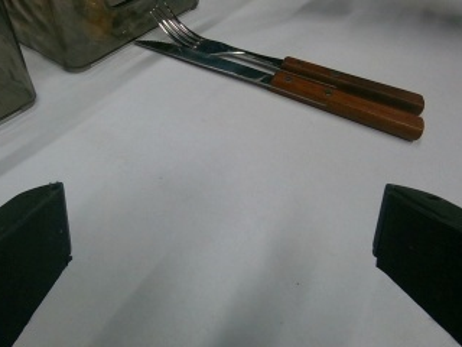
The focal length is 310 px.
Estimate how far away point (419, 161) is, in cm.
19.2
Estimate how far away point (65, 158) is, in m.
0.168
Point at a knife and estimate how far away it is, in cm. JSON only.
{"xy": [292, 86], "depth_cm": 21.2}
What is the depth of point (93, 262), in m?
0.135
